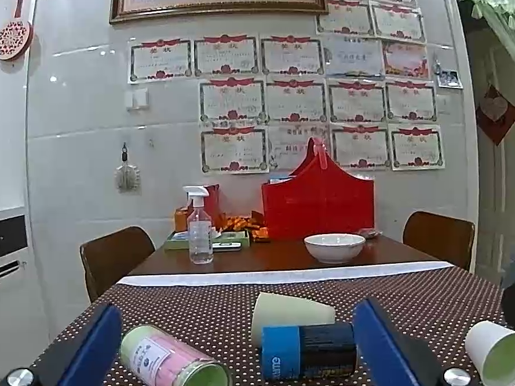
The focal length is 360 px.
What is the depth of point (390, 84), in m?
1.437
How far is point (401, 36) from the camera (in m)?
1.413
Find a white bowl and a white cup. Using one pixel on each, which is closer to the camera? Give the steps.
White bowl: pixel (331, 248), depth: about 89.7 cm
White cup: pixel (501, 355), depth: about 30.3 cm
Depths: 30.3 < 89.7
Closer: white cup
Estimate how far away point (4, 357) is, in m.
1.157
